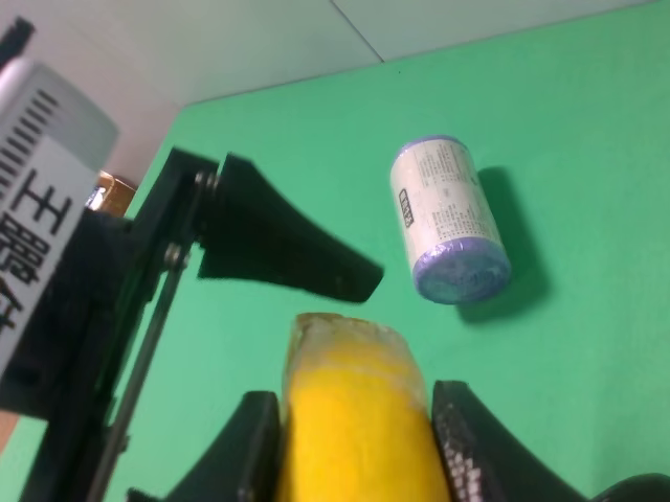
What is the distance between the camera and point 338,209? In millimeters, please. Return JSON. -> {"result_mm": 552}
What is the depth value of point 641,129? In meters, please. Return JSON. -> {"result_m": 0.417}
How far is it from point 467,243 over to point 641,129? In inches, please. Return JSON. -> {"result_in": 5.6}
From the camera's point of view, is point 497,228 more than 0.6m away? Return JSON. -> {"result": false}
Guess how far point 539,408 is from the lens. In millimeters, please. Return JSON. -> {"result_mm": 368}
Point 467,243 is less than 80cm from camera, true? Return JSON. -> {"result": true}
